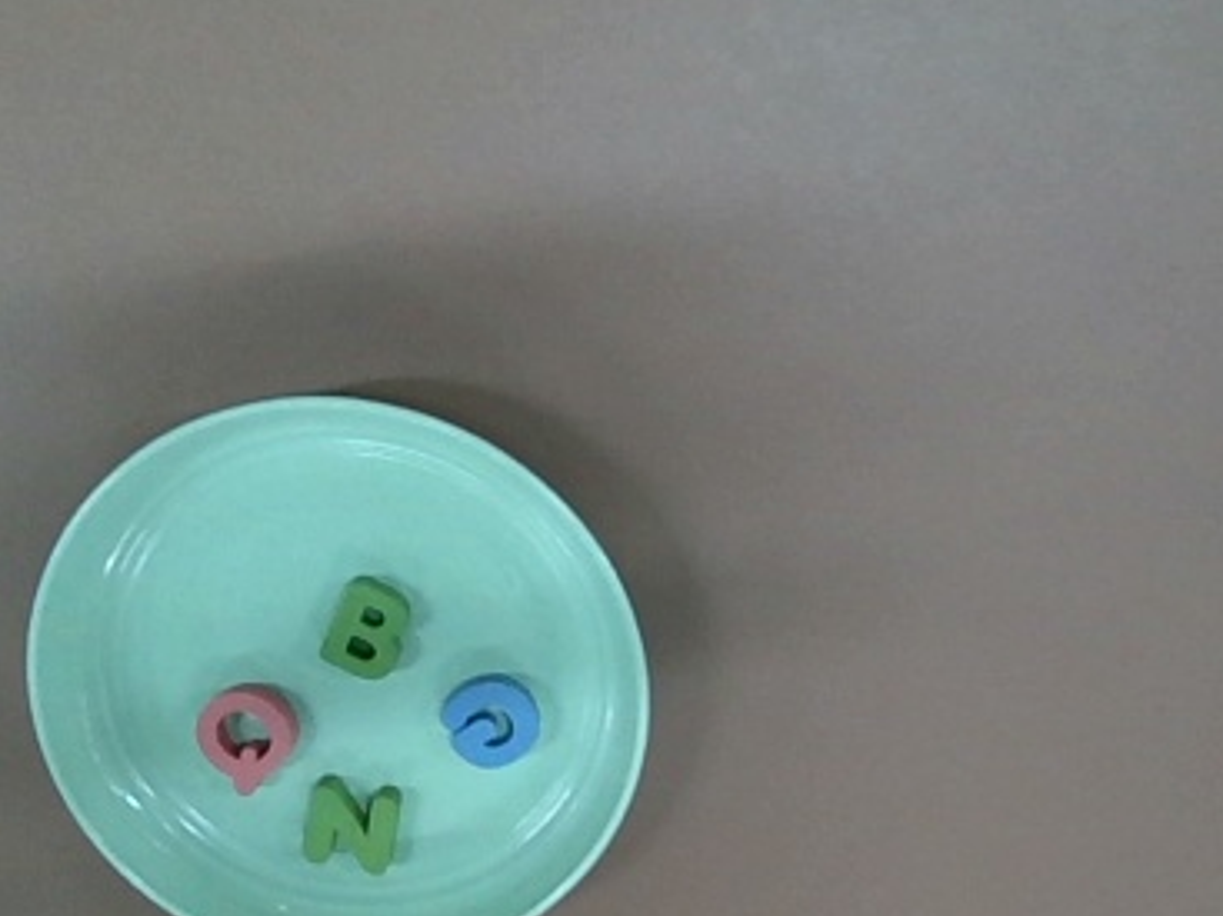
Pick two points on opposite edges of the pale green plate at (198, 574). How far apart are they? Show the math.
Actual size ≈ 19.7 cm
Edge pixels: (31, 682), (648, 682)
Apparent size = 648 - 31 = 617 px
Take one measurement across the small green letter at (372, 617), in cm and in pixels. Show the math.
Actual size ≈ 3.1 cm
Edge pixels: (353, 670), (386, 583)
Apparent size = √((386 - 353)² + (670 - 583)²) = 93 px
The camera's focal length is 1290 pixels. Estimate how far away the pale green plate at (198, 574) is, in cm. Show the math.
Distance from the camera = focal length · actual size / apparent size = 1290 · 19.7 / 617 = 41.2 cm
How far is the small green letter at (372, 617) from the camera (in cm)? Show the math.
Distance from the camera = focal length · actual size / apparent size = 1290 · 3.1 / 93 = 43.0 cm
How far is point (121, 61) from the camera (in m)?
0.376
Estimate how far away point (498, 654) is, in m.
0.434
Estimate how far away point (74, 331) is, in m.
0.401
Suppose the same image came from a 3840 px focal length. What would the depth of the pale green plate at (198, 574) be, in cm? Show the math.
Distance from the camera = focal length · actual size / apparent size = 3840 · 19.7 / 617 = 122.6 cm
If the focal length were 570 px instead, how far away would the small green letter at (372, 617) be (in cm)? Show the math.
Distance from the camera = focal length · actual size / apparent size = 570 · 3.1 / 93 = 19.0 cm
